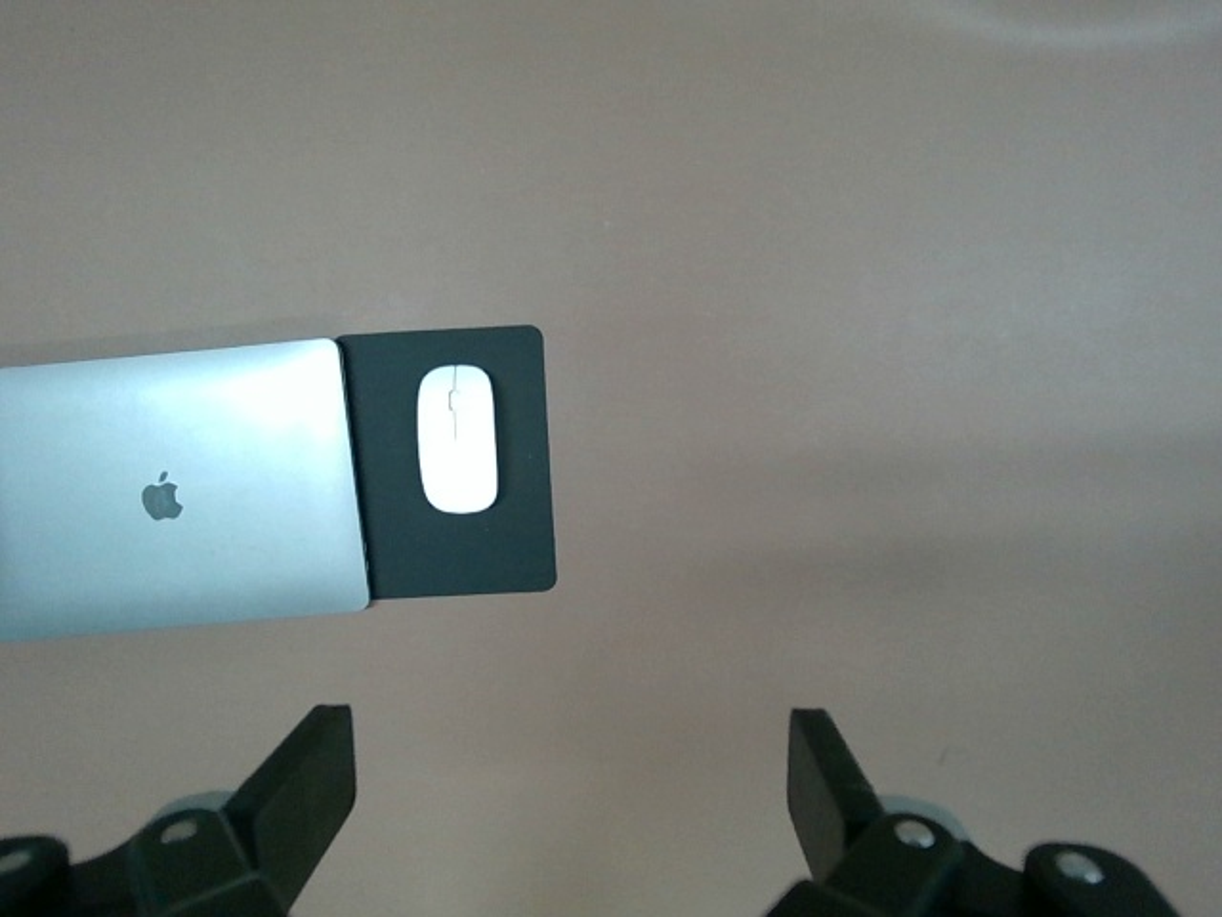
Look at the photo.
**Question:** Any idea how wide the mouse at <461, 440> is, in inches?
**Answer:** 2.3 inches

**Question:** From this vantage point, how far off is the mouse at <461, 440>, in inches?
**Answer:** 22.4 inches

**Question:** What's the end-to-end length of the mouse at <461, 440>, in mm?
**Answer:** 113 millimeters

